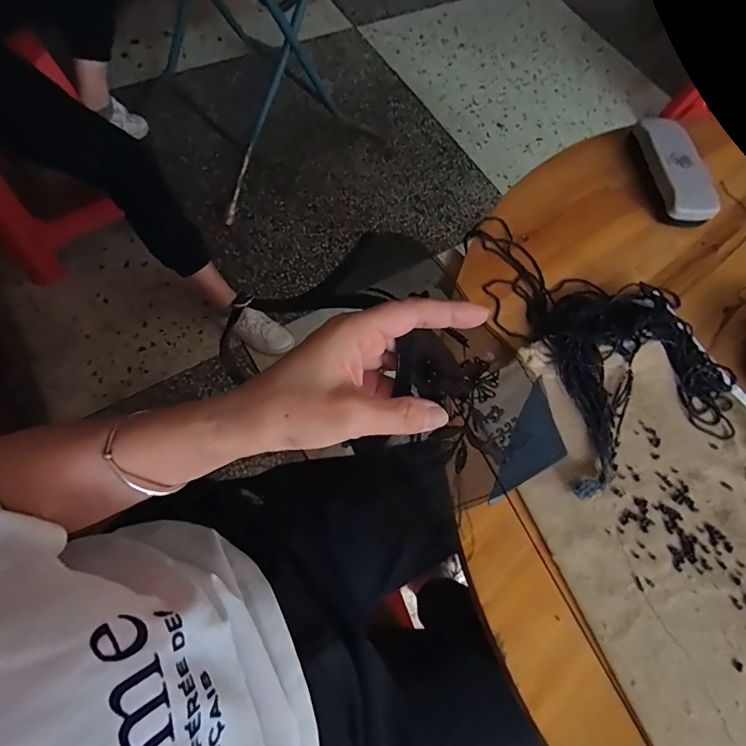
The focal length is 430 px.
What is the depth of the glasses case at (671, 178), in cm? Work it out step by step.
Edges: (656, 117), (700, 224)
Actual size ≈ 14.9 cm
Apparent size = √((700 - 656)² + (224 - 117)²) = 116 px
Distance = focal length × actual size / apparent size = 430 × 14.9 / 116 = 55.2 cm
